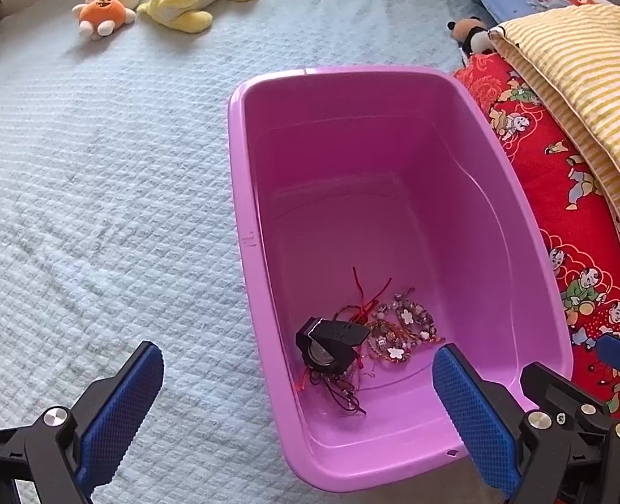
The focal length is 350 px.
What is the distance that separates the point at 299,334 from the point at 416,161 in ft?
0.880

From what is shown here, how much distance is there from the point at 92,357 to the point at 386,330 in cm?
37.4

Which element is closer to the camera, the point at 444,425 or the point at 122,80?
the point at 444,425

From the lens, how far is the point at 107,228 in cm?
42.6

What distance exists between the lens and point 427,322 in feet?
1.374

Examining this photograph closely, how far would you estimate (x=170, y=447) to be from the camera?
343mm

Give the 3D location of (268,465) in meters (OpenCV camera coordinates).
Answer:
(-0.046, 0.247, 0.346)

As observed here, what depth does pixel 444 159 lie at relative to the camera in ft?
1.247

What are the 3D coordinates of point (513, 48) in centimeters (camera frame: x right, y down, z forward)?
(26.7, -26.3, 33.8)

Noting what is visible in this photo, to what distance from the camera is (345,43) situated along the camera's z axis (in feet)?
1.902

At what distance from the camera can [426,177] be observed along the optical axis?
426 mm

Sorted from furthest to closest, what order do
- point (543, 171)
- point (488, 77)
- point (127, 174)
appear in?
point (127, 174)
point (488, 77)
point (543, 171)

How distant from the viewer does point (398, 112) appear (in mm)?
370

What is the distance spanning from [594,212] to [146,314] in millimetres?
522

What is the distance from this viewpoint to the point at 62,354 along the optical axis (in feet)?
1.185

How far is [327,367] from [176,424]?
0.192 m

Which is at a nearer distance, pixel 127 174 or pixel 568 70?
pixel 568 70
